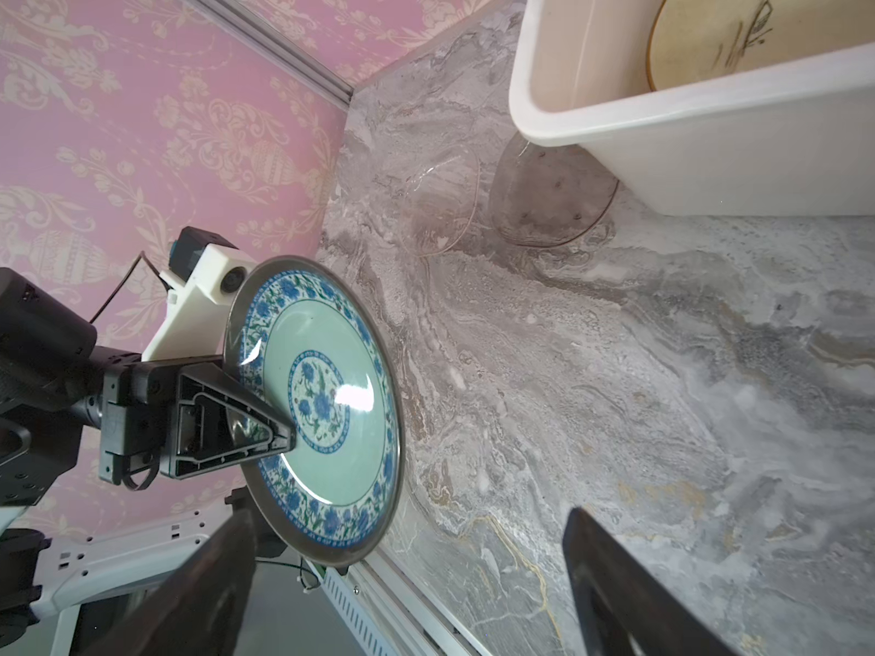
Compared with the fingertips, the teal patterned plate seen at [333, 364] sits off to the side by 3.6 cm left.
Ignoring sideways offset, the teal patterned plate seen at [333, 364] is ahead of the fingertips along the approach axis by 10.1 cm.
